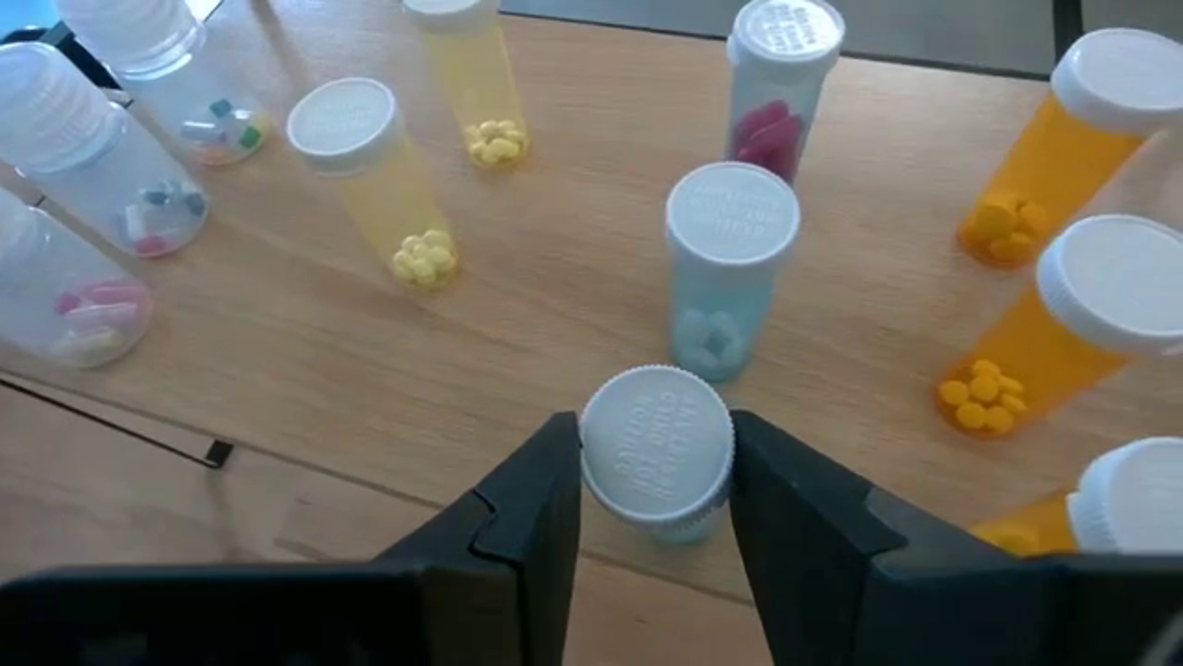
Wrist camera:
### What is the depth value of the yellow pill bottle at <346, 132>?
Approximately 13.9cm.

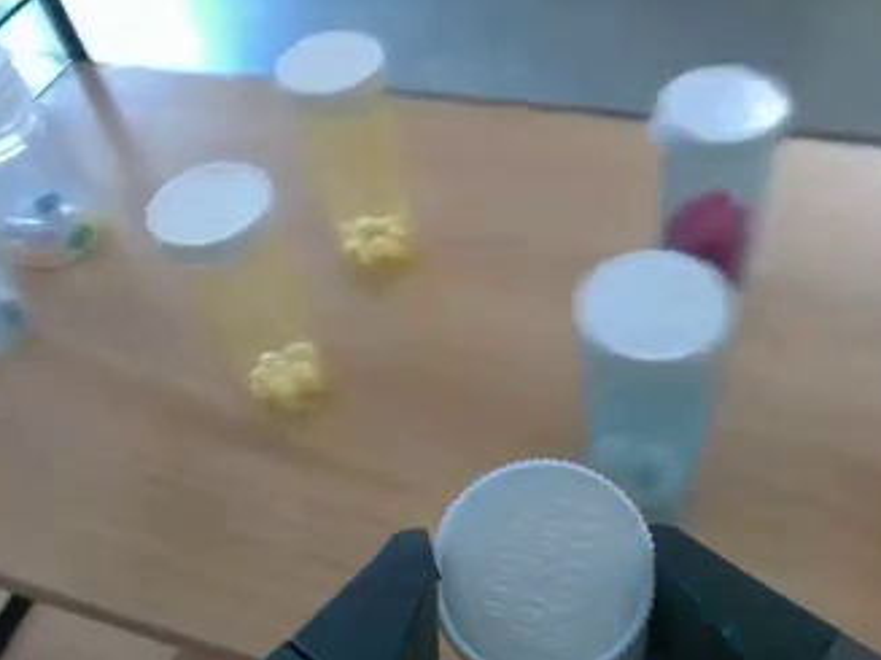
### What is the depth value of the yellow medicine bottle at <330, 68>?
Approximately 20.8cm.

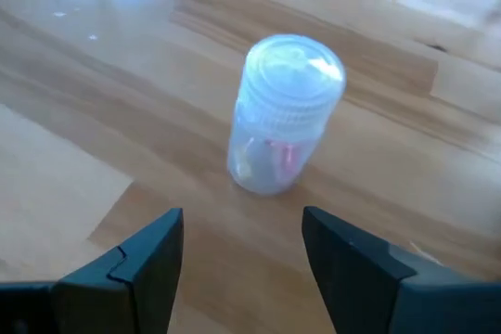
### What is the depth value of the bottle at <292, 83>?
Approximately 9.1cm.

